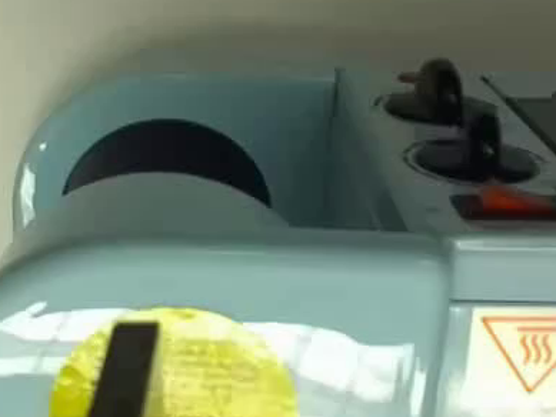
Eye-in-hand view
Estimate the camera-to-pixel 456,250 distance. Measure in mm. about 261 millimetres
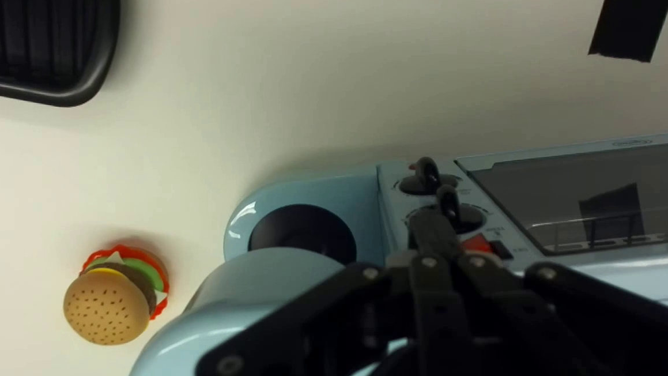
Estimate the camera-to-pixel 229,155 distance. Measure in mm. about 360 millimetres
